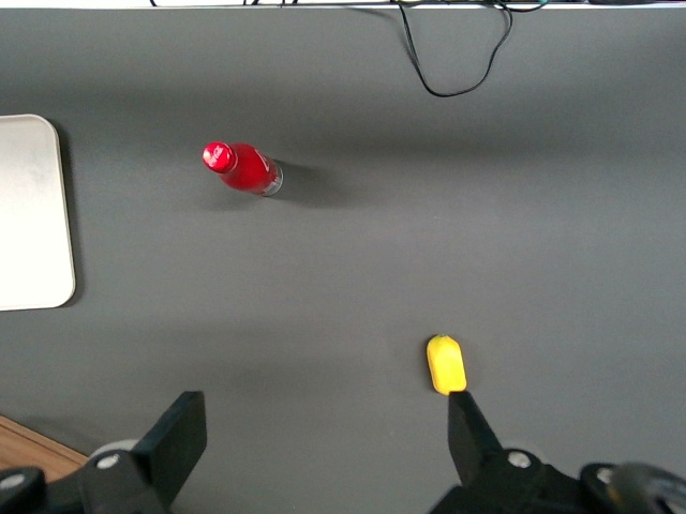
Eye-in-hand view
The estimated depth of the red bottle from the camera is 43.3cm.
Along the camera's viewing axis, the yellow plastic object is 58.1cm out.
